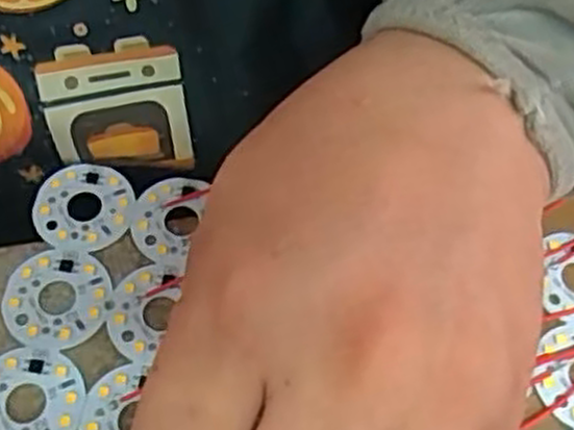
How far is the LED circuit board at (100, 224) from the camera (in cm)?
25.6
